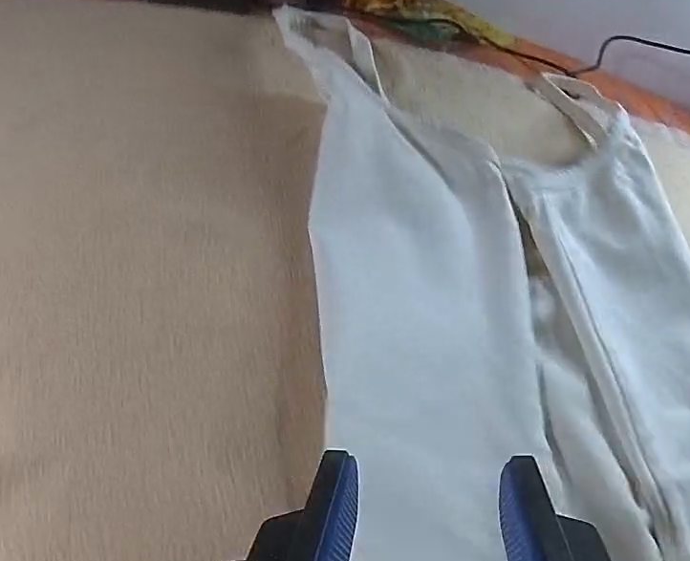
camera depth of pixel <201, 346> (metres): 0.196
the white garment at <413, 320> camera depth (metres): 0.220
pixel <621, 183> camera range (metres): 0.287
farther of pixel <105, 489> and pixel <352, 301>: pixel <352, 301>
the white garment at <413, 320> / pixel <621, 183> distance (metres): 0.154
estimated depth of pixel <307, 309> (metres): 0.218
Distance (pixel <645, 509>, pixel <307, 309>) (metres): 0.149
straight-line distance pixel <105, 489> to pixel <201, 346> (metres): 0.060
